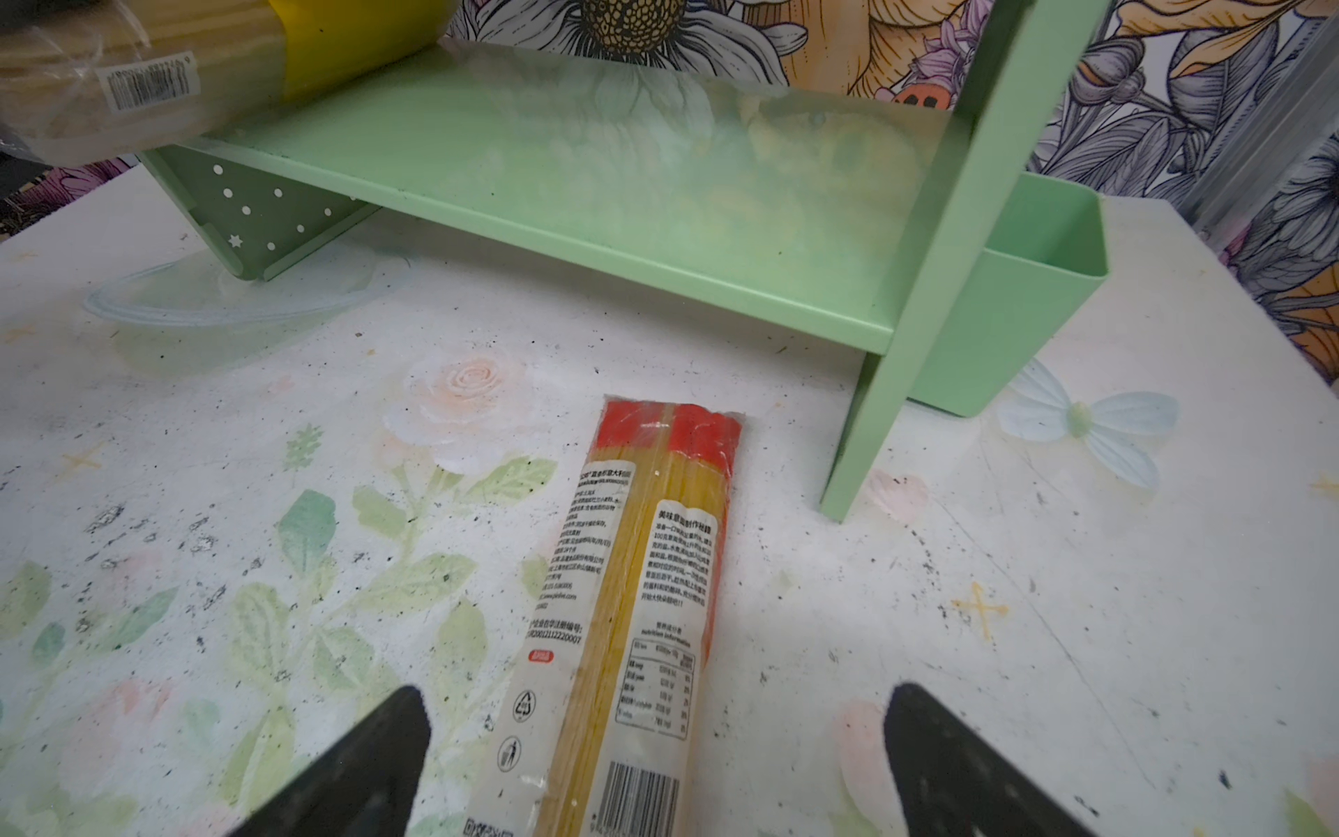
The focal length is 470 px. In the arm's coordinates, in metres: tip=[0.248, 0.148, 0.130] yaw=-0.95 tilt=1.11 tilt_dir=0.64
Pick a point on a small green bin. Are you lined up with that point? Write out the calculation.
Small green bin: pixel (1039, 268)
Spot straight below the gripper: (661, 763)
Offset right in the image ~ 0.175 m
Offset up in the image ~ 0.170 m
Image right, in the arm's axes = (cos(yaw), sin(yaw)) = (cos(-0.95), sin(-0.95)) = (0.582, -0.813)
Image up, in the arm's axes = (-sin(yaw), cos(yaw)) = (0.813, 0.582)
Move = offset right * image right + offset up * image up = 0.175 * (0.582, -0.813) + 0.170 * (0.813, 0.582) = (0.240, -0.043) m
Goal = tip + move = (0.248, 0.148) + (0.240, -0.043) = (0.488, 0.105) m
Length of the move = sqrt(0.240**2 + (-0.043)**2) = 0.244 m
Lined up (within 0.02 m)? 0.244 >= 0.02, so no
